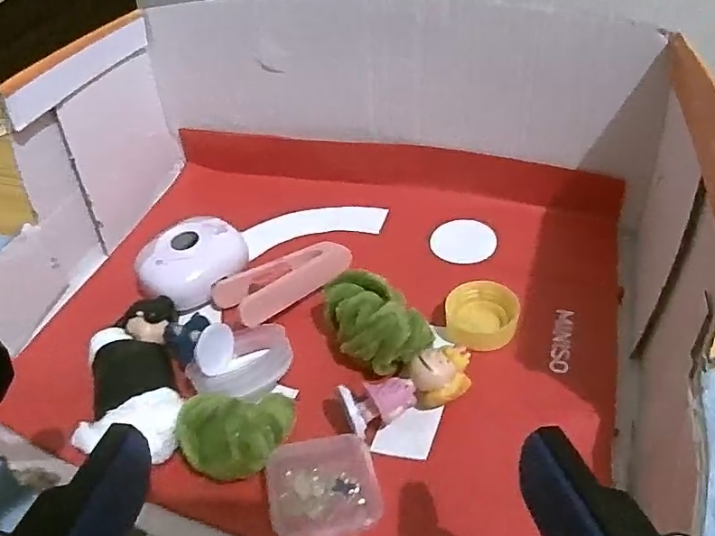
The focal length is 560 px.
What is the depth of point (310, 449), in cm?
17.2
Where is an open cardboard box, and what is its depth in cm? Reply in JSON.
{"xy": [391, 70], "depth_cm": 25.8}
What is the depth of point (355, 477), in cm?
16.6
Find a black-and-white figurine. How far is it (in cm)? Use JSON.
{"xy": [129, 373], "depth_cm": 19.4}
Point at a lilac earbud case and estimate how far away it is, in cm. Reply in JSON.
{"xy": [188, 255], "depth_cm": 24.0}
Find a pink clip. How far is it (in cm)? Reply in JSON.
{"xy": [283, 287], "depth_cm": 23.0}
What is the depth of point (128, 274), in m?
0.27
